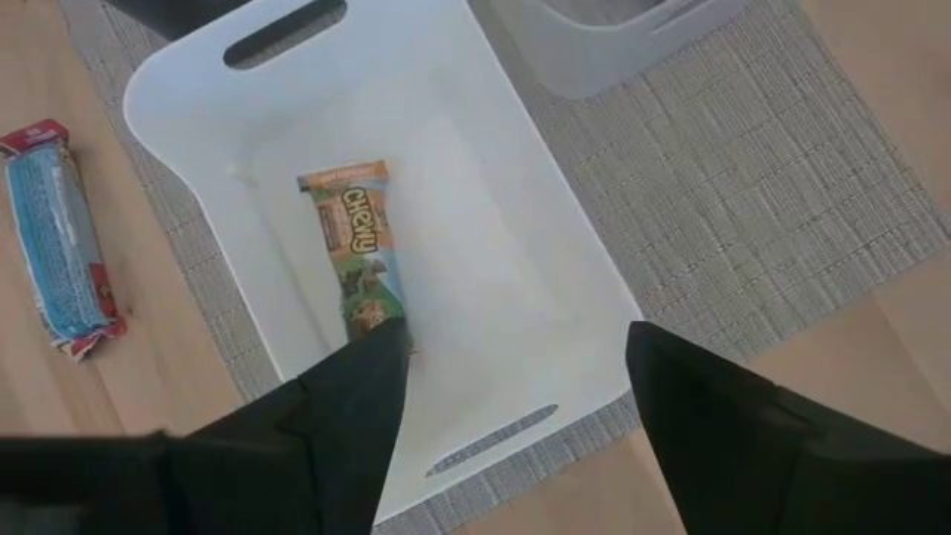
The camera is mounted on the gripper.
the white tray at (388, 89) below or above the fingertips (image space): Above
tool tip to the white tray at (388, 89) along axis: 181 millimeters
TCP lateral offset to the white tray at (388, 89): Left by 57 millimeters
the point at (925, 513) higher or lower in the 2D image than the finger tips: Lower
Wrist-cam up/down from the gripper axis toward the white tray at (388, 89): Up
